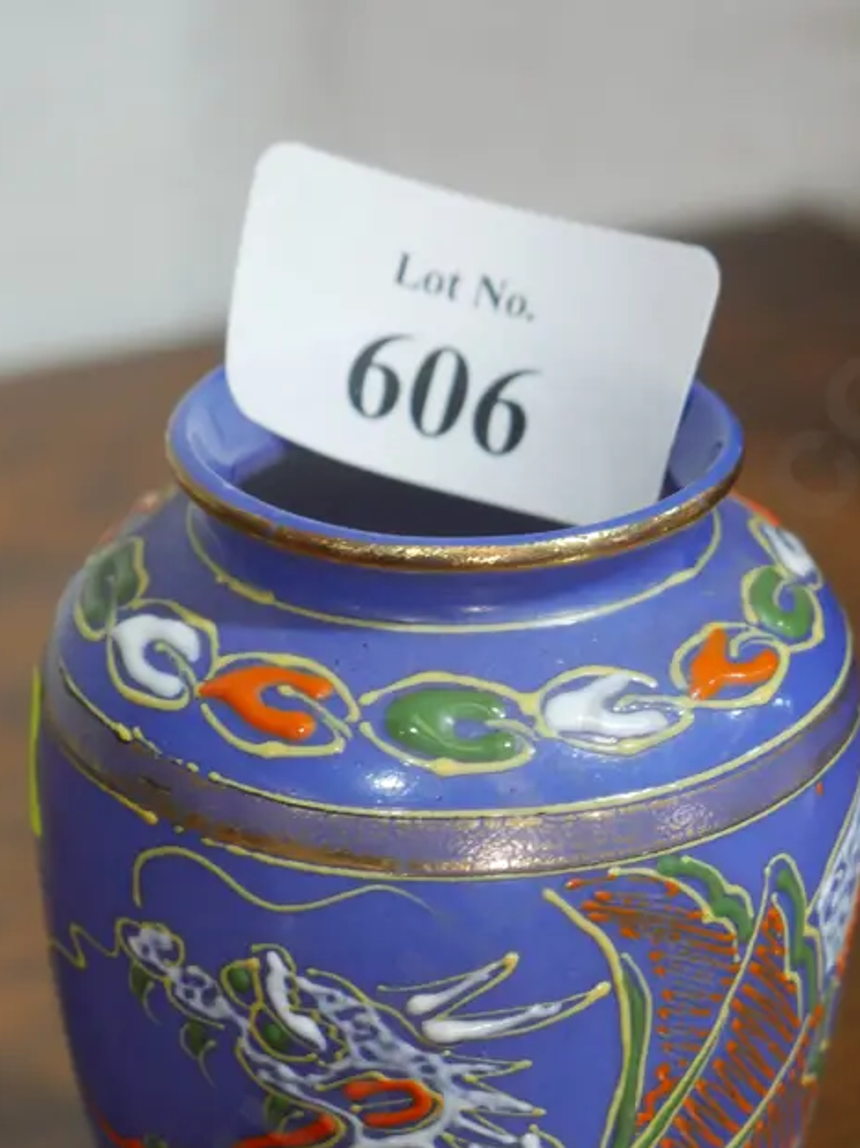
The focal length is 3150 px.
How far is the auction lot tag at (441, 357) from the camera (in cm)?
31.0
